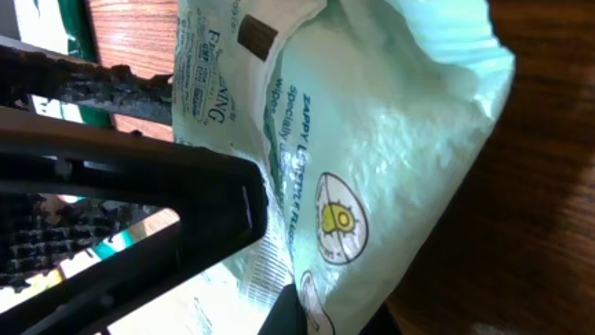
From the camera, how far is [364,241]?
62 millimetres

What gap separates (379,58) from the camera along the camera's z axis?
0.060 m

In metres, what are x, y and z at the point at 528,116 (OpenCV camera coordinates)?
(0.033, -0.007, 0.062)

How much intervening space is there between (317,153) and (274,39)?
1.9 centimetres

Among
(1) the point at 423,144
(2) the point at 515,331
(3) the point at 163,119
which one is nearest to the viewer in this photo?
(1) the point at 423,144

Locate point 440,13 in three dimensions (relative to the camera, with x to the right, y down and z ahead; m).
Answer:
(0.020, -0.022, 0.060)

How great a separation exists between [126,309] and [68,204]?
0.163 feet

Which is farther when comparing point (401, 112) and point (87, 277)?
point (87, 277)

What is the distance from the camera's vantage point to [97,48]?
9.34 inches

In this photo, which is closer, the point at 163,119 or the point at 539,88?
the point at 539,88

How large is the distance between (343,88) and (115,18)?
175mm

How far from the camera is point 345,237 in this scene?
2.51 inches

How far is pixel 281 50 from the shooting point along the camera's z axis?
0.221ft

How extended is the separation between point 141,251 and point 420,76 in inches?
2.29

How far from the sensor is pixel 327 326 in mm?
71

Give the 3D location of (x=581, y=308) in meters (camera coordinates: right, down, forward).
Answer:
(0.043, 0.021, 0.064)

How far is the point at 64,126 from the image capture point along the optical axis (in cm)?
7.4

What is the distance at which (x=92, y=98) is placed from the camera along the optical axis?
10.7cm

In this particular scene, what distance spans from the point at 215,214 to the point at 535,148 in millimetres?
54

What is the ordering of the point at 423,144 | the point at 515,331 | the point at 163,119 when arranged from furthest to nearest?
the point at 163,119
the point at 515,331
the point at 423,144

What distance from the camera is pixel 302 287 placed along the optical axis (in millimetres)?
74

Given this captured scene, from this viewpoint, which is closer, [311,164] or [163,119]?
[311,164]
